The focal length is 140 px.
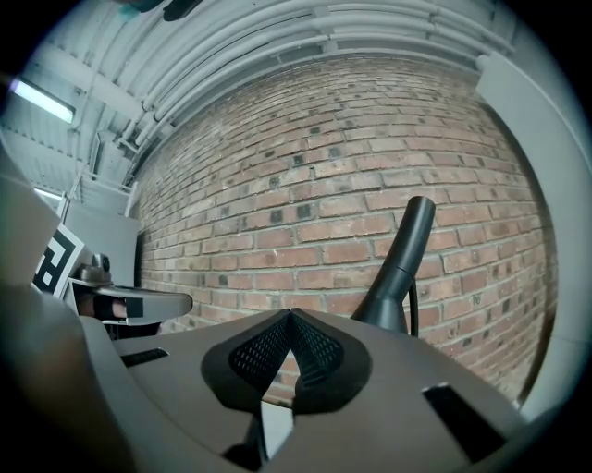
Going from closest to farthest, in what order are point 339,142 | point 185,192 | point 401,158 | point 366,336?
point 366,336
point 401,158
point 339,142
point 185,192

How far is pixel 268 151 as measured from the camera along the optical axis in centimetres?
44.6

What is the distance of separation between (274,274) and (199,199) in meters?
0.466

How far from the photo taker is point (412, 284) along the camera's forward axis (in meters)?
0.148

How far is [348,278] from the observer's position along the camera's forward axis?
0.306 metres

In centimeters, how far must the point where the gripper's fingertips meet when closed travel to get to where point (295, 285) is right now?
24.2

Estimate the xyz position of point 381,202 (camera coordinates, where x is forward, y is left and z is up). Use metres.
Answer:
(0.310, -0.215, 0.090)

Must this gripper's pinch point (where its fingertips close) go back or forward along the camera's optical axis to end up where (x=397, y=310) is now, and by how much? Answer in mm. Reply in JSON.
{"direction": "forward", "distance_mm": 25}

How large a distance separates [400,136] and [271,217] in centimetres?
47.9

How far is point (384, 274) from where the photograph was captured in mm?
154

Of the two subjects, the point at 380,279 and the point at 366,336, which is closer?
the point at 366,336

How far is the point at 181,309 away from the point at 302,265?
265 millimetres

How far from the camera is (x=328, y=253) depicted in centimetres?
32.9

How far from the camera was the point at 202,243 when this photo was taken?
462 millimetres

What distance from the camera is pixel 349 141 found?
36.3cm

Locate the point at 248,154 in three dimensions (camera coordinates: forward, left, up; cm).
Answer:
(47.2, 17.9, 32.1)

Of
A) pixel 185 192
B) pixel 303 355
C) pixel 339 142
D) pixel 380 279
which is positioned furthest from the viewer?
pixel 185 192

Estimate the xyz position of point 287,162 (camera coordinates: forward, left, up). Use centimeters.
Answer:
(41.2, 2.6, 24.5)

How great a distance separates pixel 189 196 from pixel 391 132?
840mm

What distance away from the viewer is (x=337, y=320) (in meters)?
0.089

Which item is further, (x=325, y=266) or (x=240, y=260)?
(x=240, y=260)

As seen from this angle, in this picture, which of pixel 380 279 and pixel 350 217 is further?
pixel 350 217

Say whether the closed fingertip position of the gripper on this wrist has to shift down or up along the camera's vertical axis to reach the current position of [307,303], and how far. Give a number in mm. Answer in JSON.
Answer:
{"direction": "down", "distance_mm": 105}

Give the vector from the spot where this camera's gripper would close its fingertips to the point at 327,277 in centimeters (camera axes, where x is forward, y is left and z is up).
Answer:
(21.4, -8.4, -4.0)

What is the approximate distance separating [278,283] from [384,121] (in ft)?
2.013

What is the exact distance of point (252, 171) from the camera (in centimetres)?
44.8

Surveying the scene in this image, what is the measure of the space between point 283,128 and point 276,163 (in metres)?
0.170
